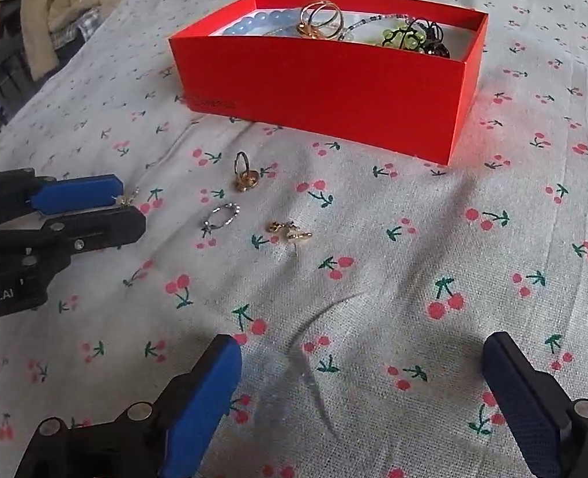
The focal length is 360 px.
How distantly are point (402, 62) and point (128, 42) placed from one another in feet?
1.337

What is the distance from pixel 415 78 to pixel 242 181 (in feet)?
0.320

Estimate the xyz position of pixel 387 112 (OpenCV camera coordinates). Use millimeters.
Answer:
(42, -60, 156)

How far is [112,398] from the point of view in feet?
0.380

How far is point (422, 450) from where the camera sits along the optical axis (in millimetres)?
84

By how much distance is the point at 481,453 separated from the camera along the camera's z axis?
80mm

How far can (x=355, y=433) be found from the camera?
9.2cm

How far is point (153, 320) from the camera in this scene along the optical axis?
0.136 meters

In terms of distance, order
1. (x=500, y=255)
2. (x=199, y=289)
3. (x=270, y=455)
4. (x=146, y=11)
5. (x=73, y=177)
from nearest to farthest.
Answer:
(x=270, y=455) < (x=500, y=255) < (x=199, y=289) < (x=73, y=177) < (x=146, y=11)

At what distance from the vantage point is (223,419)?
0.106 meters

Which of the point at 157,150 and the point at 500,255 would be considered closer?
the point at 500,255

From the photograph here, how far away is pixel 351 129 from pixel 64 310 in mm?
171

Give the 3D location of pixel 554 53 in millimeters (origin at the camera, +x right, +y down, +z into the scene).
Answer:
(199, -153, 198)

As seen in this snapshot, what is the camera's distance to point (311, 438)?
0.307ft

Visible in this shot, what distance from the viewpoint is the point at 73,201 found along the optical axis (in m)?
0.179

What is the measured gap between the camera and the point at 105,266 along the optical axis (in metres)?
0.161

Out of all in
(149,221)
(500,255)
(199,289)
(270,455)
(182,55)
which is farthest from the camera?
(182,55)

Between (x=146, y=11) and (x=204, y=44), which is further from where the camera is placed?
(x=146, y=11)

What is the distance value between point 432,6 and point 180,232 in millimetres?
196

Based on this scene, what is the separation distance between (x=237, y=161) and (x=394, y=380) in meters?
0.139

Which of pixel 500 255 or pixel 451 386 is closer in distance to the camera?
pixel 451 386

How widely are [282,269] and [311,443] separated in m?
0.070

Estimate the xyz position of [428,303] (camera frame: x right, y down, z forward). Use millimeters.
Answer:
(48, 24, 120)
